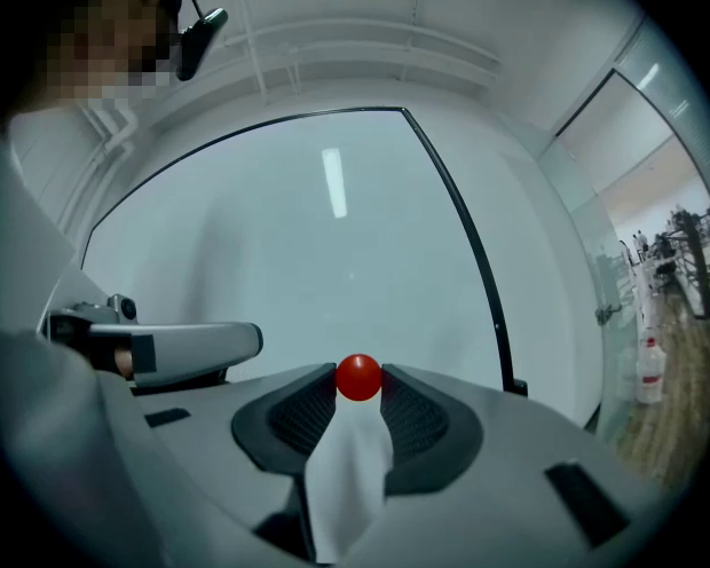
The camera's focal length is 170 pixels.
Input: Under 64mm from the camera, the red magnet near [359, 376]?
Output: no
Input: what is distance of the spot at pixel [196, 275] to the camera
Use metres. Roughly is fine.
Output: 0.19m
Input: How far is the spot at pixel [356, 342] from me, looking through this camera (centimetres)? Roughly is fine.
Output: 17cm
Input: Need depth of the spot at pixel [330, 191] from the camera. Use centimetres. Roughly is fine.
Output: 22cm
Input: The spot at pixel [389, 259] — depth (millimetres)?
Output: 196mm
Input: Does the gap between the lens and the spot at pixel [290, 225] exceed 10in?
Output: no
